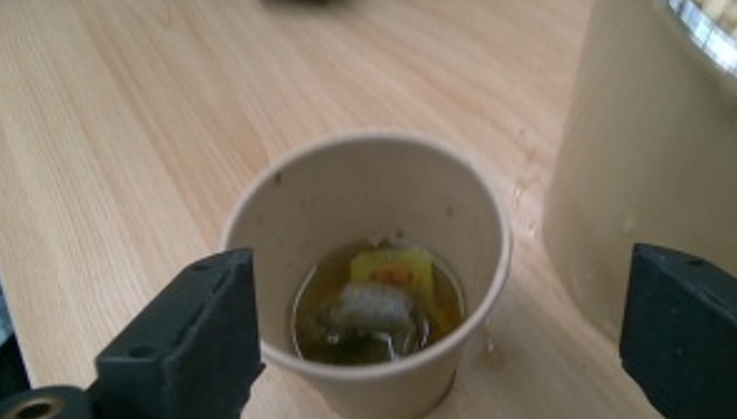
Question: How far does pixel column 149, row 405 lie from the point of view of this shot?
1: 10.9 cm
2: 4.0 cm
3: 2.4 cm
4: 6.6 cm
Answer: 4

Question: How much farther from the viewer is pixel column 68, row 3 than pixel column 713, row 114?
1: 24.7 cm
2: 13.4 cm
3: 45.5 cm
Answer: 1

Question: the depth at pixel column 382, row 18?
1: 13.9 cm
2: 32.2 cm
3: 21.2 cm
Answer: 2

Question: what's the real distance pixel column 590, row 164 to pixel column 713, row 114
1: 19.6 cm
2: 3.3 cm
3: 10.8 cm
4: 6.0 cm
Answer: 4

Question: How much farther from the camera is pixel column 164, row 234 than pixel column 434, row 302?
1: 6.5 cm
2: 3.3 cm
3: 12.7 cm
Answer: 1

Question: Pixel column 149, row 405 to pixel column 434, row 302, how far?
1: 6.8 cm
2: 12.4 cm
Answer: 2

